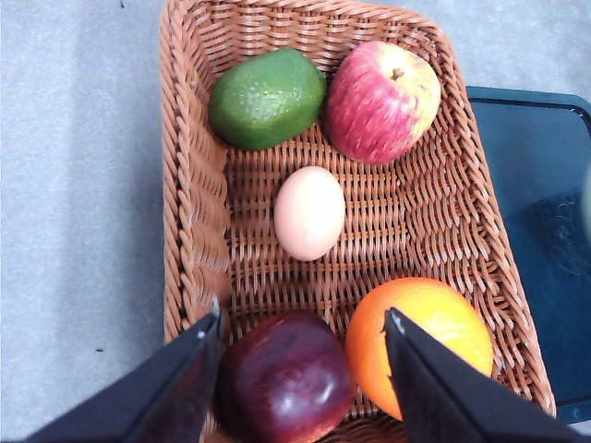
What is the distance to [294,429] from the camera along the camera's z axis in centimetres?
18.7

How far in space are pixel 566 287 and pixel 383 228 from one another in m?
0.16

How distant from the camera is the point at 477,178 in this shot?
0.876ft

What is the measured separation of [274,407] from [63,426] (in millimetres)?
125

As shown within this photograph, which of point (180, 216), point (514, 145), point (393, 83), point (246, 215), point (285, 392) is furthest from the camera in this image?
point (514, 145)

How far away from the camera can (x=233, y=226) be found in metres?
0.27

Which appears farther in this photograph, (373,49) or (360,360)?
(373,49)

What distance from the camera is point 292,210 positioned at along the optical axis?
245 millimetres

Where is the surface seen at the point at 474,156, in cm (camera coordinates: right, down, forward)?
(10.7, -4.2, 27.1)

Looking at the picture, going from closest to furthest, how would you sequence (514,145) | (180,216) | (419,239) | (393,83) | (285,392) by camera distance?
(285,392) < (180,216) < (393,83) < (419,239) < (514,145)

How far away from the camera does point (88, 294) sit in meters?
0.24

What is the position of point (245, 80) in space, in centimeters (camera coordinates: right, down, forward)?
(-3.6, -8.2, 24.4)

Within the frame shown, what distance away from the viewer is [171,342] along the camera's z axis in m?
0.10

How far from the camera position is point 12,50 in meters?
0.28

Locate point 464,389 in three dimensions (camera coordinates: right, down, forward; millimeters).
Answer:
(31, 33, 83)

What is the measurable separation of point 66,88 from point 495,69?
36.2cm

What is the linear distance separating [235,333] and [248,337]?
0.150 ft

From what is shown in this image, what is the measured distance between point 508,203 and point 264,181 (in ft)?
0.66

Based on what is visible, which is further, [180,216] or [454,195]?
[454,195]

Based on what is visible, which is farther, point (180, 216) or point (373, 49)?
point (373, 49)

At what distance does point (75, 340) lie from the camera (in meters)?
0.23

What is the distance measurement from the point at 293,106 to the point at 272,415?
0.556 feet

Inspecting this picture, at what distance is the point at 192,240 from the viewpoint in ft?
0.68
